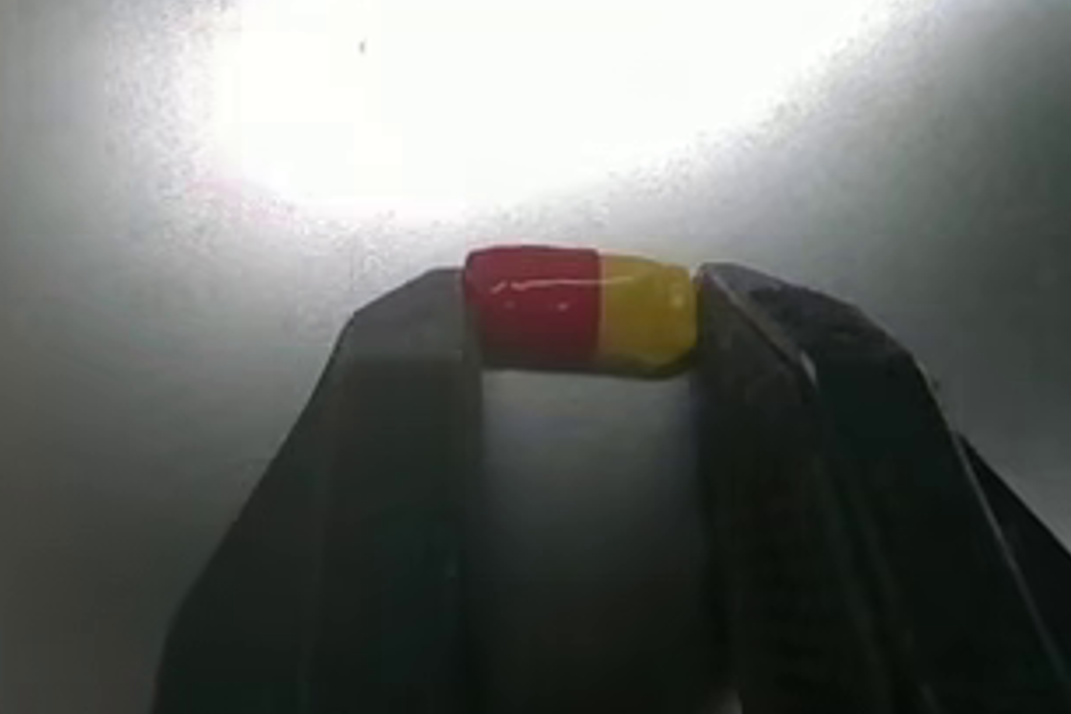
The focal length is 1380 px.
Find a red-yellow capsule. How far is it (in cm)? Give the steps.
Pixel: (561, 309)
Endpoints: (468, 301), (695, 317)
Span in pixels = √((695 - 468)² + (317 - 301)²) = 228 px
Real span ≈ 1.6 cm
Distance = focal length × real span / span in pixels = 1380 × 1.6 / 228 = 9.7 cm
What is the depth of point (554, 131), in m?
0.110
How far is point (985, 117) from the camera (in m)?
0.109
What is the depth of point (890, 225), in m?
0.108
